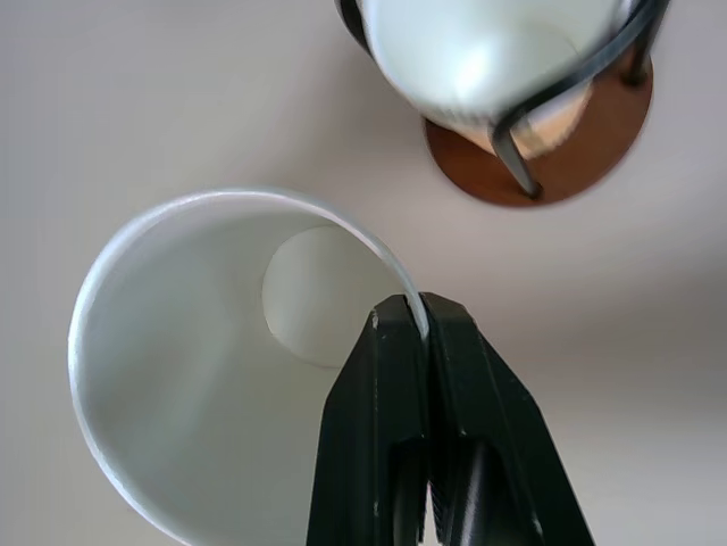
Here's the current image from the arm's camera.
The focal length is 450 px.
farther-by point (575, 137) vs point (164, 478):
12.0 cm
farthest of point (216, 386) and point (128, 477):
point (216, 386)
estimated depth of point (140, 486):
8.5 cm
